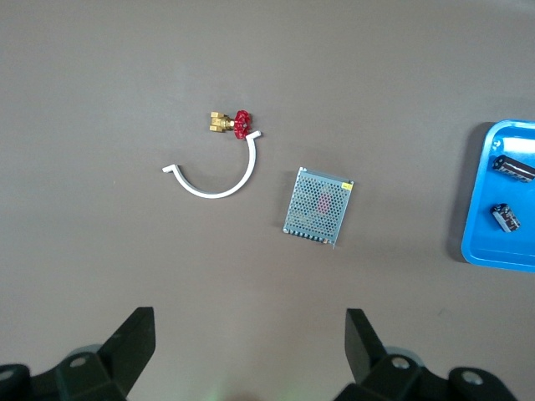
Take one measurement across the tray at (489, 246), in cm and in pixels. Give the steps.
Real size ≈ 26.1 cm
Edges: (498, 122), (498, 267)
Apparent size = 267 - 122 = 145 px
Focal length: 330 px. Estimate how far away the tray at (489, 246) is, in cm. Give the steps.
Distance from the camera = focal length × real size / apparent size = 330 × 26.1 / 145 = 59.4 cm
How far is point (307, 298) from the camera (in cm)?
65.8
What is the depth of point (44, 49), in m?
0.62
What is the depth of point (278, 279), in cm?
65.6
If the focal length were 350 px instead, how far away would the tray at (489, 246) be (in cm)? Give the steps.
Distance from the camera = focal length × real size / apparent size = 350 × 26.1 / 145 = 63.0 cm
